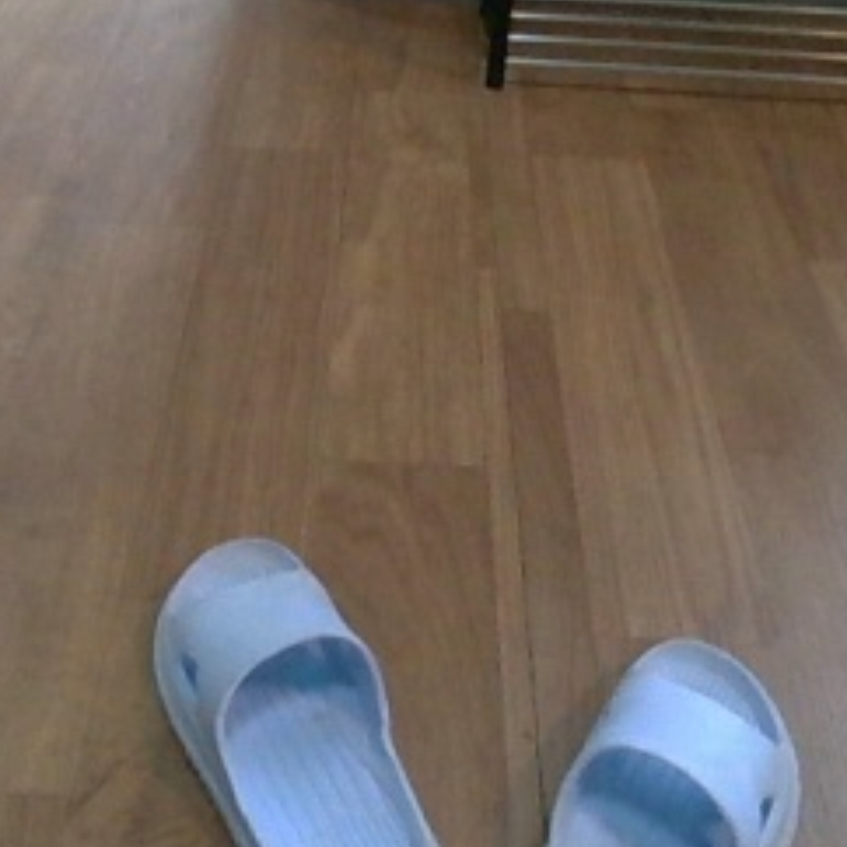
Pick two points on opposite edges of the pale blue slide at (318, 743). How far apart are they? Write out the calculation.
Actual size ≈ 9.1 cm
Endpoints: (215, 798), (385, 709)
Size in pixels = √((385 - 215)² + (798 - 709)²) = 192 px
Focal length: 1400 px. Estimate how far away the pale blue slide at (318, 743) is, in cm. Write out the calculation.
Distance = focal length × actual size / size in pixels = 1400 × 9.1 / 192 = 66.4 cm
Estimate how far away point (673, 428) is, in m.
0.90
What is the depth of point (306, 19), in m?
1.46
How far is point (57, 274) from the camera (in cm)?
104.7
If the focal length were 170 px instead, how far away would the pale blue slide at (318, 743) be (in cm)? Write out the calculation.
Distance = focal length × actual size / size in pixels = 170 × 9.1 / 192 = 8.1 cm
